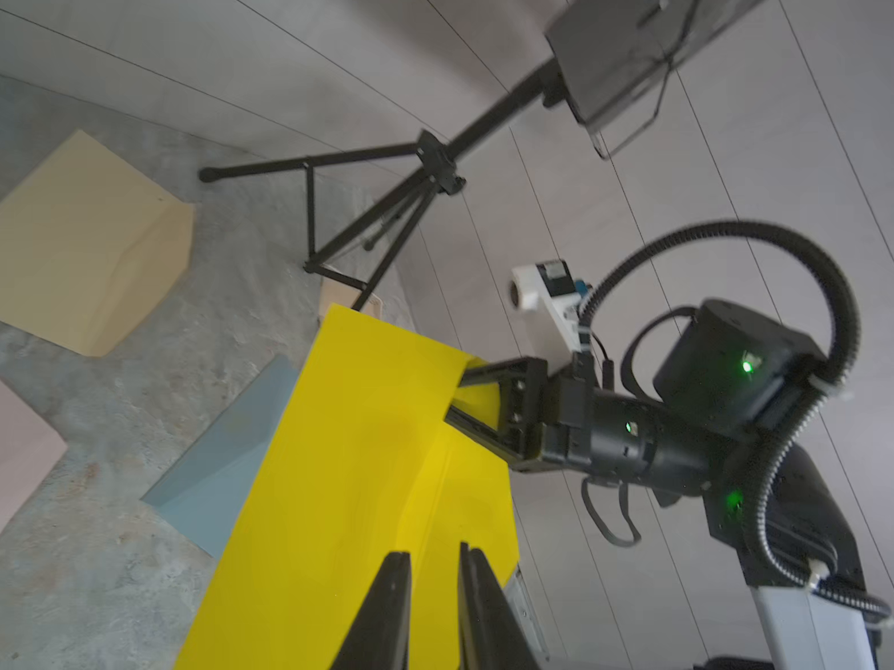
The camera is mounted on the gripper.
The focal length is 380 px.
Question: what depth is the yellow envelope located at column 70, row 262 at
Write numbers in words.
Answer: fourteen inches

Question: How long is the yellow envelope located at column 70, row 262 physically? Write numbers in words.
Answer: eight inches

